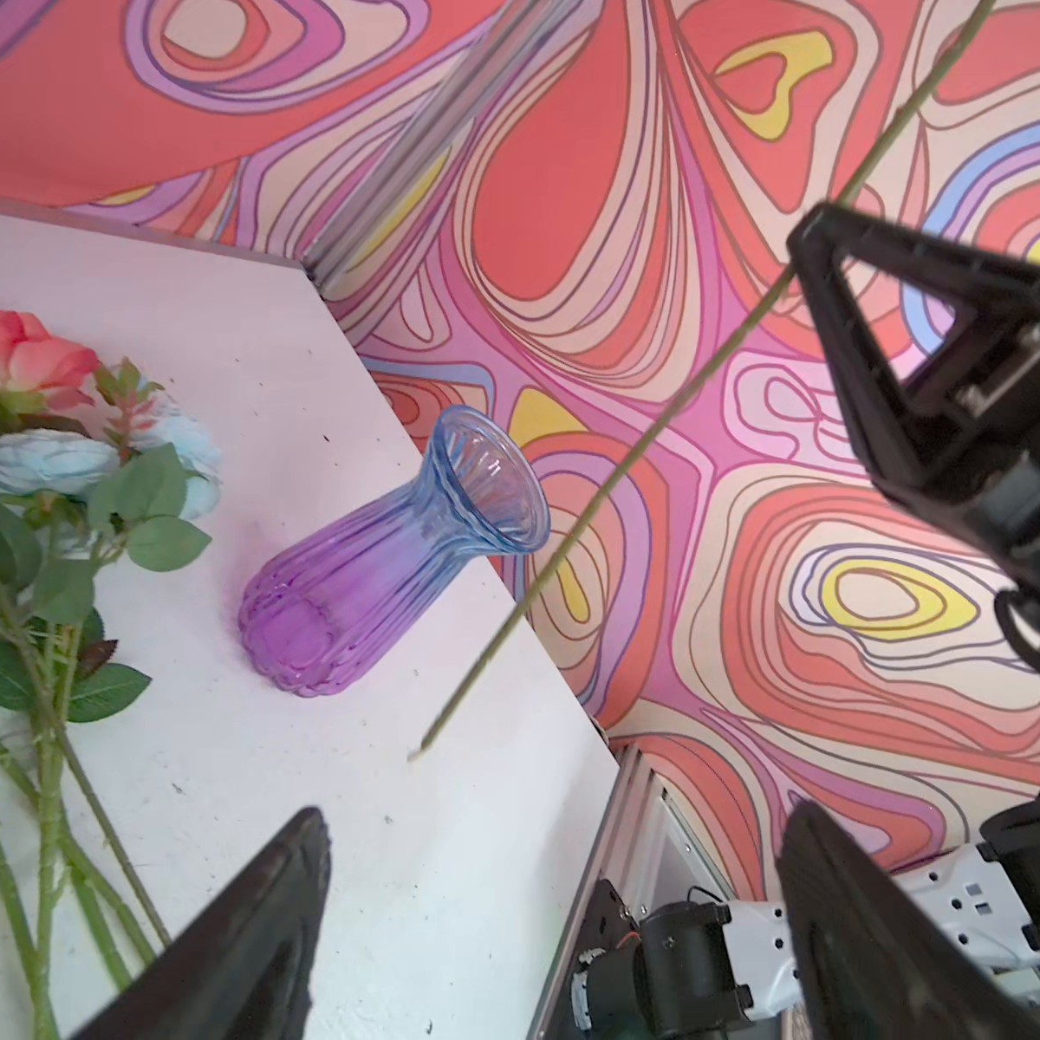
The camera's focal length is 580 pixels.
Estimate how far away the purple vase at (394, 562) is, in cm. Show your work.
Actual span ≈ 22.8 cm
Edge pixels: (264, 674), (522, 454)
Span in the image = √((522 − 264)² + (674 − 454)²) = 339 px
Distance from the camera = focal length × actual span ÷ span in the image = 580 × 22.8 ÷ 339 = 39.0 cm
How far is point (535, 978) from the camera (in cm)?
46.9
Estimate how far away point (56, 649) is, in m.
0.307
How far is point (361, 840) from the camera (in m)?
0.413
